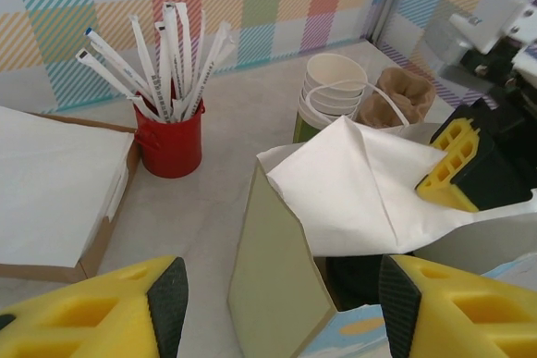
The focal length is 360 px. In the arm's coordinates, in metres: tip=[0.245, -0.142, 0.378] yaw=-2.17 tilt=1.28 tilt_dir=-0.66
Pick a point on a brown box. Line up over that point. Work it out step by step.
Brown box: pixel (87, 267)
Where the gripper would land: below the image
Gap right in the image ≈ -0.159 m
Gap up in the image ≈ 0.152 m
Image right, in the arm's axes = (cos(yaw), sin(yaw)) = (cos(-2.17), sin(-2.17)) = (-0.564, -0.826)
Image up, in the arm's axes = (-sin(yaw), cos(yaw)) = (0.826, -0.564)
Move = gap right · image right + gap up · image up = -0.159 · (-0.564, -0.826) + 0.152 · (0.826, -0.564) = (0.215, 0.046) m
Goal = tip + move = (0.245, -0.142) + (0.215, 0.046) = (0.460, -0.096) m
Distance to move = √(0.215² + 0.046²) = 0.220 m
Lined up before the move (within 0.02 m)? 0.220 ≥ 0.02, so no
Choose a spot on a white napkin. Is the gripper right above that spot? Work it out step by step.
White napkin: pixel (347, 184)
Where the gripper would land: below the image
Gap right in the image ≈ 0.064 m
Gap up in the image ≈ 0.116 m
Image right, in the arm's axes = (cos(yaw), sin(yaw)) = (cos(-2.17), sin(-2.17)) = (-0.564, -0.826)
Image up, in the arm's axes = (-sin(yaw), cos(yaw)) = (0.826, -0.564)
Move = gap right · image right + gap up · image up = 0.064 · (-0.564, -0.826) + 0.116 · (0.826, -0.564) = (0.060, -0.118) m
Goal = tip + move = (0.245, -0.142) + (0.060, -0.118) = (0.305, -0.260) m
Distance to move = √(0.060² + (-0.118)²) = 0.132 m
Lined up (within 0.02 m)? 0.132 ≥ 0.02, so no
